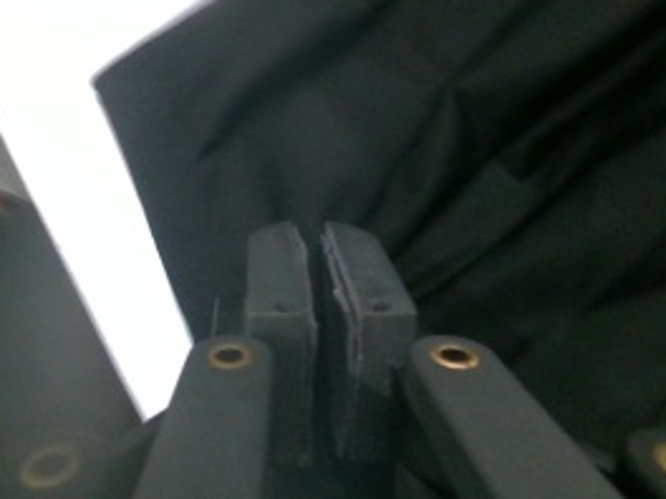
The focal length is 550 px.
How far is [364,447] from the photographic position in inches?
3.29

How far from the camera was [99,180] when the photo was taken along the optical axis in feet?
0.512

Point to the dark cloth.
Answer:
(543, 97)

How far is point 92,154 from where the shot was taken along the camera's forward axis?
0.526 ft

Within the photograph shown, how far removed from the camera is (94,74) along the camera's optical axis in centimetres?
17.4

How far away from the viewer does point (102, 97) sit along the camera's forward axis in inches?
6.66

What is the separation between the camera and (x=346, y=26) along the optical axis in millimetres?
177

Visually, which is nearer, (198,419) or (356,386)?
(198,419)

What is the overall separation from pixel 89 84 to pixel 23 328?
14.7 centimetres

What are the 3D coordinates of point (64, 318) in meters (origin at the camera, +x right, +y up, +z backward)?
(-0.134, -0.035, -0.260)

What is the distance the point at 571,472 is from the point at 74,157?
0.506 feet

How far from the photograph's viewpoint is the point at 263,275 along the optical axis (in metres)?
0.090

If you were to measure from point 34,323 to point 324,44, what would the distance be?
0.197 m

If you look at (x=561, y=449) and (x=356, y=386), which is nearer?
(x=561, y=449)

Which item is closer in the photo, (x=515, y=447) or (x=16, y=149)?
(x=515, y=447)

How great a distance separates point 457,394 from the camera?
66 millimetres

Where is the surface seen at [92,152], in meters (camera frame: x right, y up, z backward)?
(-0.074, 0.030, -0.160)

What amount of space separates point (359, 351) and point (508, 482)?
3.0cm
